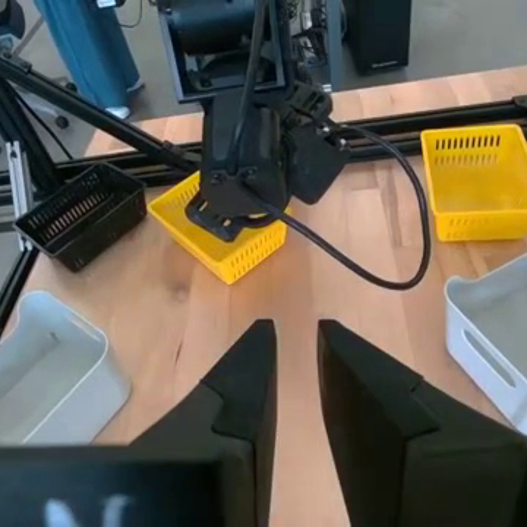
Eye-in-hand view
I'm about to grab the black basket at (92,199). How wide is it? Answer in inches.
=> roughly 6.0 inches
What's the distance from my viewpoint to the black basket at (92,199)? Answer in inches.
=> roughly 27.2 inches
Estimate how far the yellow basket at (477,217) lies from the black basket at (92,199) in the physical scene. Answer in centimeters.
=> roughly 51.0 centimeters
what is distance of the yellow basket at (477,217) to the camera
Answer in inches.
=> roughly 19.7 inches
